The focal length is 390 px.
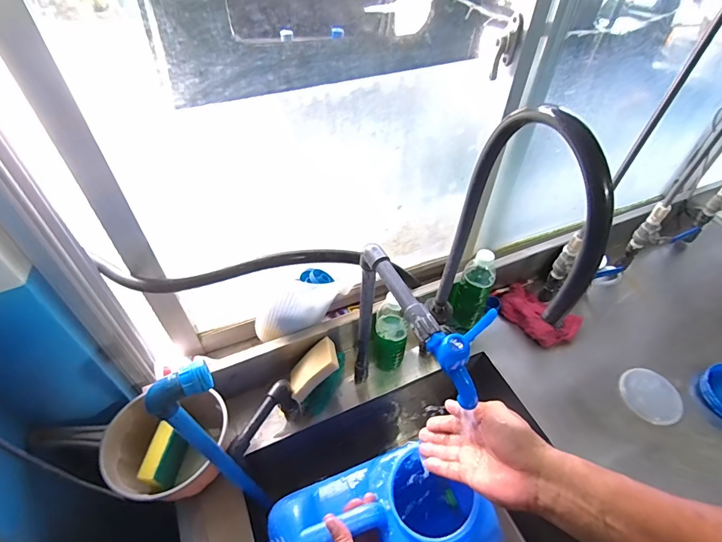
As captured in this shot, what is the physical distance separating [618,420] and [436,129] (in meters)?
0.63

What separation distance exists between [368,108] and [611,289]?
2.469ft

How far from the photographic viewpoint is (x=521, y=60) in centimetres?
61.6

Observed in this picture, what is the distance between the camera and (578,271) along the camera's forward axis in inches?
14.45

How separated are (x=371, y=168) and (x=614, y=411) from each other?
643mm

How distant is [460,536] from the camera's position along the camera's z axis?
47.5cm

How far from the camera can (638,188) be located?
3.584 feet

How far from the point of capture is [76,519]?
620 mm

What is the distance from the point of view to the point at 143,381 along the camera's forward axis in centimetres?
68.5

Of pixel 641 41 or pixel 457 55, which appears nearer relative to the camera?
pixel 457 55

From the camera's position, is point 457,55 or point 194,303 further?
point 194,303

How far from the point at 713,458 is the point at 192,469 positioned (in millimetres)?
897

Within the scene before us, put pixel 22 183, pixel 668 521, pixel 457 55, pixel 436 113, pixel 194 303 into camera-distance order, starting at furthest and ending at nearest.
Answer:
1. pixel 194 303
2. pixel 436 113
3. pixel 457 55
4. pixel 22 183
5. pixel 668 521

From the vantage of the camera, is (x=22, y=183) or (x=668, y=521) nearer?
(x=668, y=521)

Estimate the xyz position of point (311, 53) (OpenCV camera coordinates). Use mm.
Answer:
(-66, -290, 525)

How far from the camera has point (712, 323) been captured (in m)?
0.88

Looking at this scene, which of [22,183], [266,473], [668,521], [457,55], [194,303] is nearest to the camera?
[668,521]

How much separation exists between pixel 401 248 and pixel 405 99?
1.074 feet

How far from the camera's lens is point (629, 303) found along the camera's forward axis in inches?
36.51

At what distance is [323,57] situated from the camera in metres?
0.54

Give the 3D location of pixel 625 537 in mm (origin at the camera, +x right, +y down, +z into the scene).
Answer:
(222, 223, 329)

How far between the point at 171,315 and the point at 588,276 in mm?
674

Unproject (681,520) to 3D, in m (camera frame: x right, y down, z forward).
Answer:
(0.262, 0.204, 0.322)
